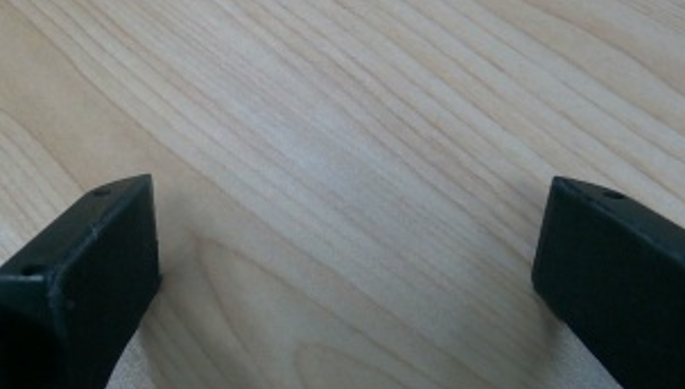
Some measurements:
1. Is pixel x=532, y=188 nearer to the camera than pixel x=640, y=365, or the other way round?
Pixel x=640, y=365.
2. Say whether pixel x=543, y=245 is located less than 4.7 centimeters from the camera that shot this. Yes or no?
No.
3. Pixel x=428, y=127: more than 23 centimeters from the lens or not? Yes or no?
No.
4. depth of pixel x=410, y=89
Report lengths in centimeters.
12.6 centimeters.
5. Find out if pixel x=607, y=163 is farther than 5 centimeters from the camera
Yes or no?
Yes.
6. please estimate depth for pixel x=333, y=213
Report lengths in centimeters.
10.9 centimeters.
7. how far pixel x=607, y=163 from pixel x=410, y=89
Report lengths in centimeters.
4.9 centimeters.
